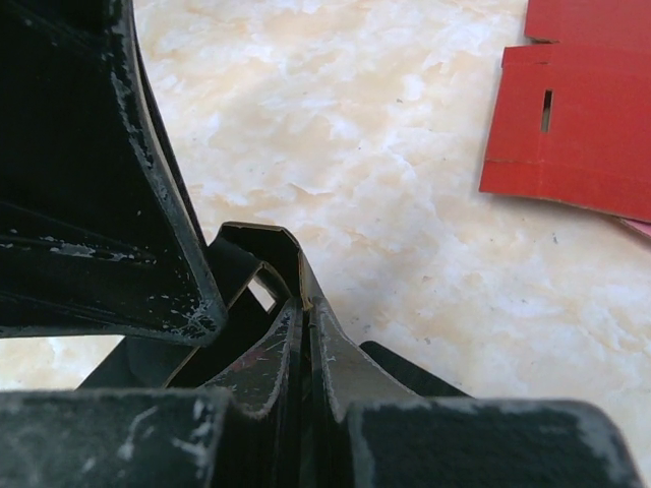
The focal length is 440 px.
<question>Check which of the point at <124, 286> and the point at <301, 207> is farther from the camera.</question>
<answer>The point at <301, 207>.</answer>
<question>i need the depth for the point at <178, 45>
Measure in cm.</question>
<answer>Around 35.0 cm.</answer>
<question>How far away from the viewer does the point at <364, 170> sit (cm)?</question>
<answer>Around 25.8 cm.</answer>
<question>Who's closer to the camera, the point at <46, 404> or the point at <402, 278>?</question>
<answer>The point at <46, 404>.</answer>
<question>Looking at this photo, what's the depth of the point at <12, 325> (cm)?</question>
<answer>Around 9.4 cm.</answer>
